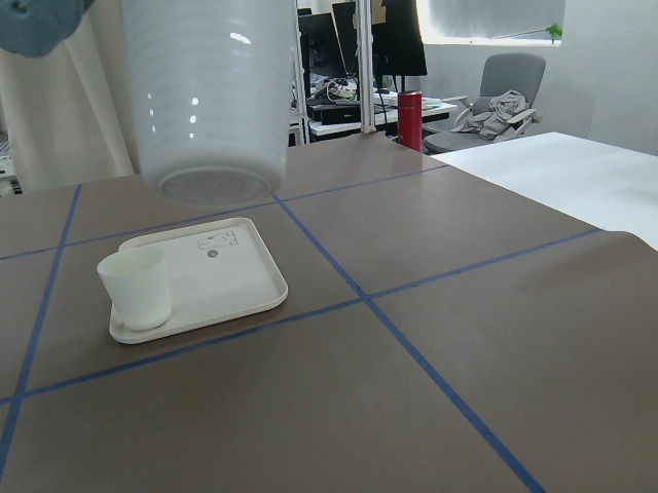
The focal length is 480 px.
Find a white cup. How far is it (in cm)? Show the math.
Pixel: (134, 272)
Edge pixels: (125, 250), (159, 324)
Apparent size = √((159 − 125)² + (324 − 250)²) = 81 px
True size ≈ 10.1 cm
Distance from the camera = focal length × true size / apparent size = 480 × 10.1 / 81 = 59.9 cm
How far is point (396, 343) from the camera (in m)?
0.520
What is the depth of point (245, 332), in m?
0.563
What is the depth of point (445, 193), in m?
0.915
